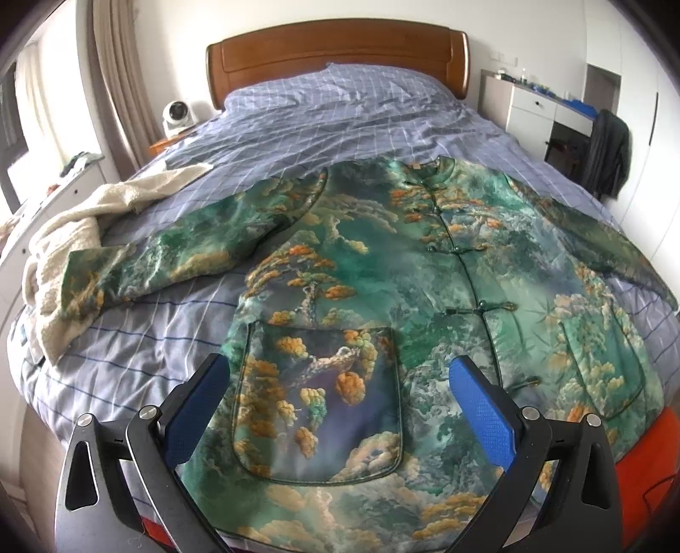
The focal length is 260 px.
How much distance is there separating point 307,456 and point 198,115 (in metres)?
2.306

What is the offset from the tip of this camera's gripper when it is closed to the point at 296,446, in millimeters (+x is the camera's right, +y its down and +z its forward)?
(-33, 94, 46)

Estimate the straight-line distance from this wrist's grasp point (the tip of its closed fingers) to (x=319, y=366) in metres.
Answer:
0.101

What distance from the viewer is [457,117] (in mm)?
939

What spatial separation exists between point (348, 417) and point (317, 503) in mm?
77

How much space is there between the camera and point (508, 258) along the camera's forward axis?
0.303 meters

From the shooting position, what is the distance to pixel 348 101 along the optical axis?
1.111 m

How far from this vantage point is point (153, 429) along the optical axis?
0.057 m

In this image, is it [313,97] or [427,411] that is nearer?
[427,411]

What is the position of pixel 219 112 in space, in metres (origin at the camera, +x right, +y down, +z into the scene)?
(-0.925, -1.330, 1.571)

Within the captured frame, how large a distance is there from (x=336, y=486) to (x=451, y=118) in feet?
4.138

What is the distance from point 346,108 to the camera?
102.0 cm

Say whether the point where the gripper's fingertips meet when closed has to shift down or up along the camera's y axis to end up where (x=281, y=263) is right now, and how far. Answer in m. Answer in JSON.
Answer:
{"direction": "up", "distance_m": 0.058}

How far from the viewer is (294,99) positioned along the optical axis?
45.58 inches

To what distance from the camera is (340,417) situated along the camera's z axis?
192mm

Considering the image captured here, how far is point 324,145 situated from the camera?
2.122 feet

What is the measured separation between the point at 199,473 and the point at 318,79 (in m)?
1.667

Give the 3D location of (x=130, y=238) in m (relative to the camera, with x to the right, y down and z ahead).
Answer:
(-0.429, -0.093, 0.411)

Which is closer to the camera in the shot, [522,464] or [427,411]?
[522,464]

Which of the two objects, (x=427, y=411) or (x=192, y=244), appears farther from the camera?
(x=192, y=244)

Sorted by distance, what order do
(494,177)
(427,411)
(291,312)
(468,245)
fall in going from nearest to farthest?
(427,411) → (291,312) → (468,245) → (494,177)

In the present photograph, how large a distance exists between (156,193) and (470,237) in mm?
640

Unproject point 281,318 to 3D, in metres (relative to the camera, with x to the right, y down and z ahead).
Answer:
(-0.056, 0.035, 0.253)

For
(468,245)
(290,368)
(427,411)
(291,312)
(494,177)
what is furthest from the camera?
(494,177)

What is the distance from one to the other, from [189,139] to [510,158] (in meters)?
1.284

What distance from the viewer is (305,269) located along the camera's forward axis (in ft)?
0.990

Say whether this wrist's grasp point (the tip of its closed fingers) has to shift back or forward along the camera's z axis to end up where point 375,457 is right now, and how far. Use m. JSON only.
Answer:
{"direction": "forward", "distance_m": 0.037}
